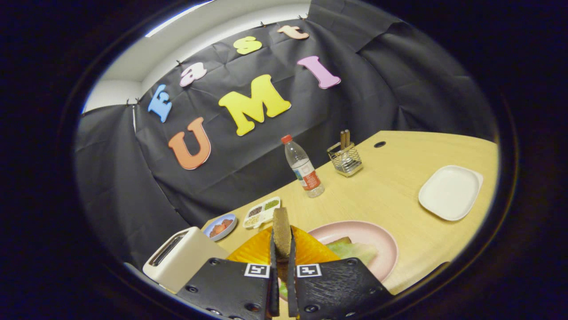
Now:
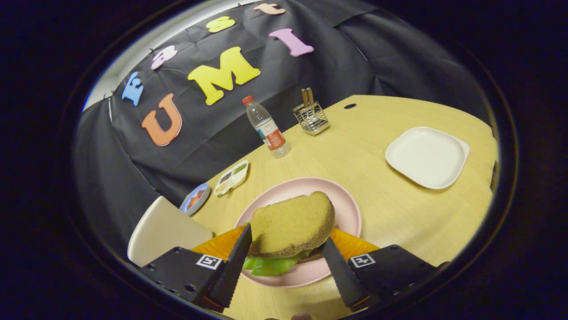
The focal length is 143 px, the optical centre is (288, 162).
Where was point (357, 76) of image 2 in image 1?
[382, 108]
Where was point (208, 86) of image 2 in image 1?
[240, 115]
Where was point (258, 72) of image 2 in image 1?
[289, 105]
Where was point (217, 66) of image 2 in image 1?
[248, 95]
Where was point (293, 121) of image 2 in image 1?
[325, 158]
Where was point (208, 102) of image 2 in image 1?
[239, 132]
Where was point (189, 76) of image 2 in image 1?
[220, 102]
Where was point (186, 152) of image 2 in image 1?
[212, 179]
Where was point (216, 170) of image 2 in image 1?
[243, 201]
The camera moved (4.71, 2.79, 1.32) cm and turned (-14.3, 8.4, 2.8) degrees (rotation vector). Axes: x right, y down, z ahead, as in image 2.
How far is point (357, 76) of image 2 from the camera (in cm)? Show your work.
In image 1: (382, 108)
Lens distortion: too large to triangulate
Estimated depth ≈ 71.5 cm
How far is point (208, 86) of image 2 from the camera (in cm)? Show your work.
In image 1: (240, 115)
Lens distortion: too large to triangulate
Estimated depth ≈ 60.0 cm
